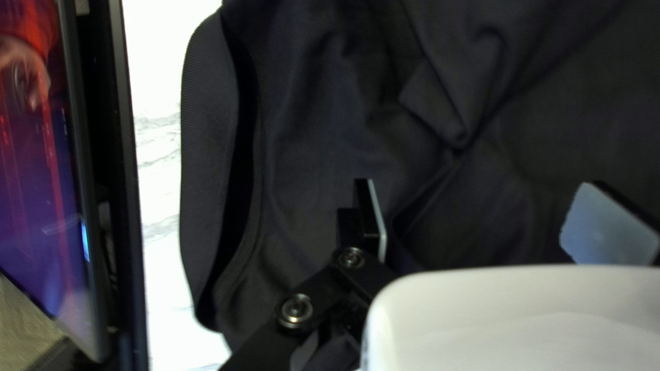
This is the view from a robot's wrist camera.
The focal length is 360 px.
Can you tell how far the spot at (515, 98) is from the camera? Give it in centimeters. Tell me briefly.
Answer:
About 19.9cm.
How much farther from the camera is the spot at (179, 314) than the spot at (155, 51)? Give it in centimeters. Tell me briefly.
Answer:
I'd say 4.9cm.
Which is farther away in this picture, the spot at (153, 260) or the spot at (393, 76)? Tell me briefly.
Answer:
The spot at (153, 260) is farther.
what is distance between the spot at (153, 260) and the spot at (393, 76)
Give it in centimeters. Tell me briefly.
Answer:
Around 19.5cm, point to point.
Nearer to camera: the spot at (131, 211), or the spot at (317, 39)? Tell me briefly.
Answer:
Looks like the spot at (317, 39).
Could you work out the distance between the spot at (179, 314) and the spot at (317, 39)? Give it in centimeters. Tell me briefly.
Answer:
It comes to 20.8cm.
